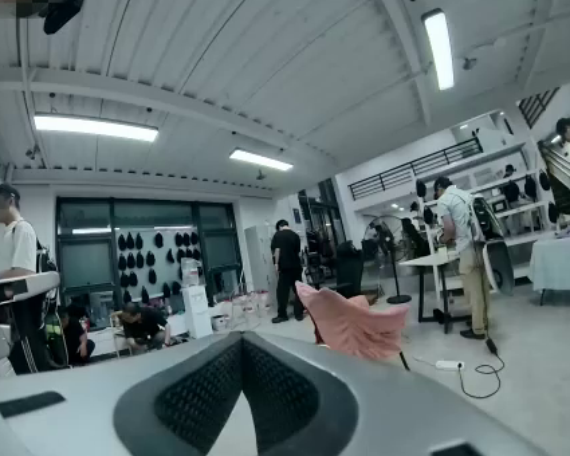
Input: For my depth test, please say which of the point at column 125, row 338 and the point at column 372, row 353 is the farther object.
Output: point at column 125, row 338
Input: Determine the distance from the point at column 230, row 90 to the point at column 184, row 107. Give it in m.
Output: 0.5
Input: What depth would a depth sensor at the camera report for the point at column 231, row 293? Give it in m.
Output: 4.3
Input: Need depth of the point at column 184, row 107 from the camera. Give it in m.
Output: 1.7
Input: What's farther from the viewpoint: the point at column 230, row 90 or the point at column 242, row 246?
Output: point at column 242, row 246
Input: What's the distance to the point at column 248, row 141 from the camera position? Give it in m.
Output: 3.0
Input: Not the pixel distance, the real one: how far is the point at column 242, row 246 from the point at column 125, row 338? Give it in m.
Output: 3.1
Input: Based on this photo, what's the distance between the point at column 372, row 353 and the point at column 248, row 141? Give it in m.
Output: 3.1
